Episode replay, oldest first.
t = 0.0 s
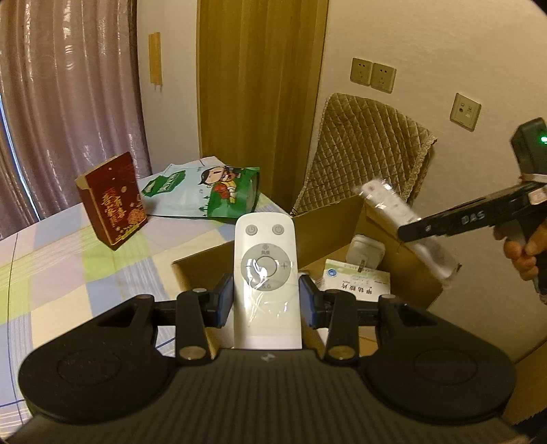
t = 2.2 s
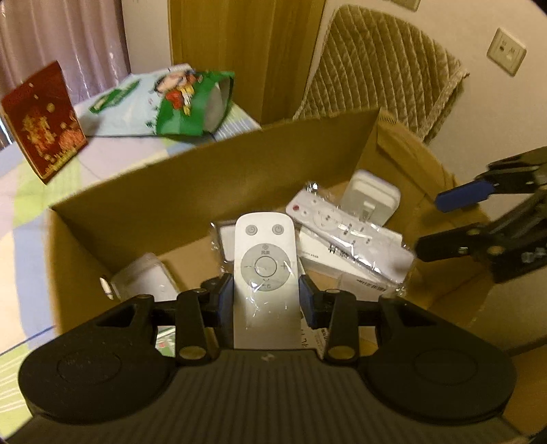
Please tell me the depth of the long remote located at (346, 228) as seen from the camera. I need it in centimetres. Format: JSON {"answer_cm": 25.3}
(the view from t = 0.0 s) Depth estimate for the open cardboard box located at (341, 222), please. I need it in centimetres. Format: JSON {"answer_cm": 42.4}
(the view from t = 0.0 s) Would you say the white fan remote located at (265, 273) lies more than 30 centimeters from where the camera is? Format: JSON {"answer": false}
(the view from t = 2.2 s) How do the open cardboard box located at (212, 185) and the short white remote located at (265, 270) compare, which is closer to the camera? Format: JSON {"answer": "short white remote"}
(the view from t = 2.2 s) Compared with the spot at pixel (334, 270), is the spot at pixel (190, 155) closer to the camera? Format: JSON {"answer": true}
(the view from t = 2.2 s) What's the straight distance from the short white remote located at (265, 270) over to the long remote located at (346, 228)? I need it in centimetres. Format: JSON {"answer_cm": 13.5}
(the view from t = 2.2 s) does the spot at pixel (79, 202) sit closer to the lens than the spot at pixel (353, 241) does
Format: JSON {"answer": true}
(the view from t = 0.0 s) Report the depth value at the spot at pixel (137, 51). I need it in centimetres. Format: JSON {"answer_cm": 97.3}
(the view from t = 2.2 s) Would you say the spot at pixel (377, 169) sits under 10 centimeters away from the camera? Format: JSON {"answer": false}
